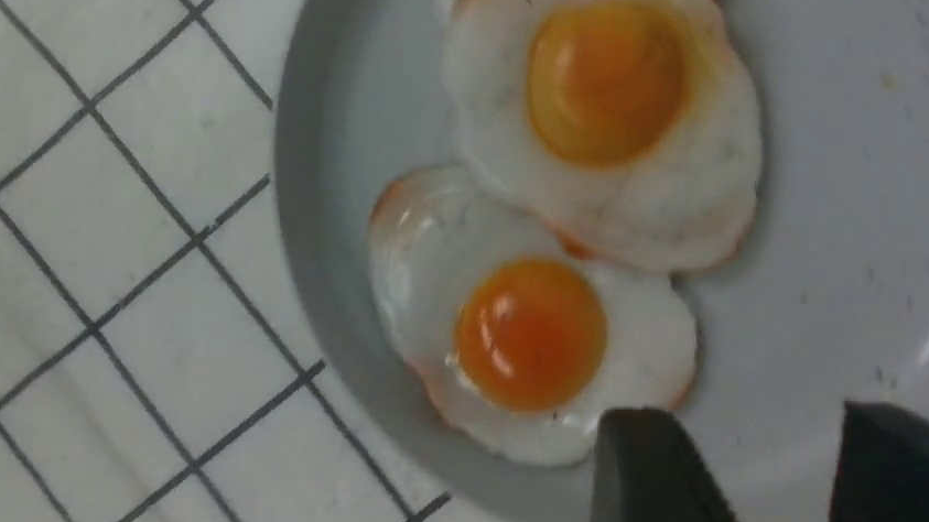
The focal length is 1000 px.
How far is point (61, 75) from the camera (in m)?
0.293
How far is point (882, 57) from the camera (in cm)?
25.9
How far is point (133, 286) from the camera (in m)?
0.291
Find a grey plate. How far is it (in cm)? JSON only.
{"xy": [874, 300], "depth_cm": 26.0}
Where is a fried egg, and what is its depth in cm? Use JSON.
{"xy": [540, 336], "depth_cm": 26.4}
